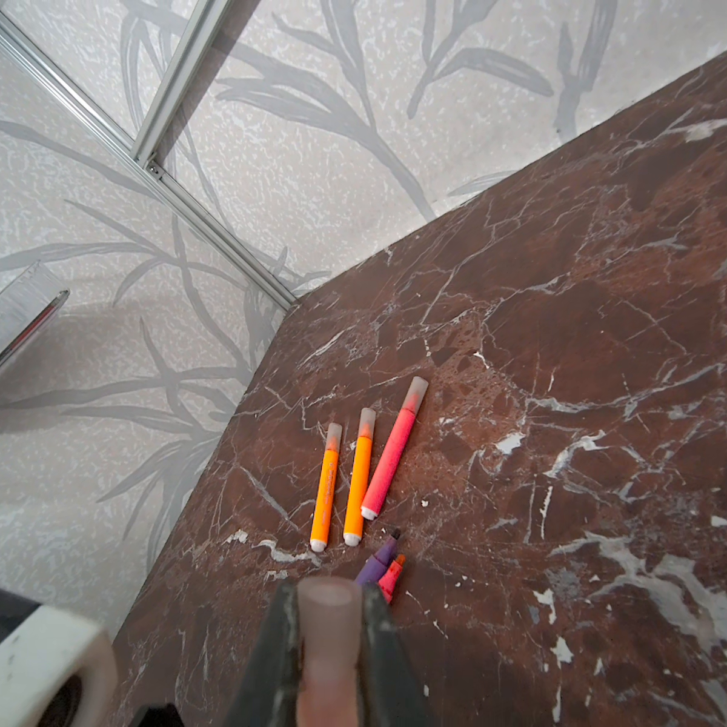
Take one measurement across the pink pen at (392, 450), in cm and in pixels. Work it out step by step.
Actual span ≈ 13.4 cm
Edge pixels: (366, 518), (420, 377)
Apparent span = √((420 - 366)² + (518 - 377)²) = 151 px
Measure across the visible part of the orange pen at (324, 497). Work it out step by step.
Actual span ≈ 13.4 cm
Edge pixels: (317, 552), (335, 423)
Apparent span = √((335 - 317)² + (552 - 423)²) = 130 px
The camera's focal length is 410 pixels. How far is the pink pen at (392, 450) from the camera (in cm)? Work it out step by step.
Depth = focal length × actual span / apparent span = 410 × 13.4 / 151 = 36.4 cm
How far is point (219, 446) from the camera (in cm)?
72.2
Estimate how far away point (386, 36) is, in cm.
49.7
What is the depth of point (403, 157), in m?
0.601
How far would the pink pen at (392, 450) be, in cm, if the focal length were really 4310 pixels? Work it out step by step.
Depth = focal length × actual span / apparent span = 4310 × 13.4 / 151 = 382.5 cm
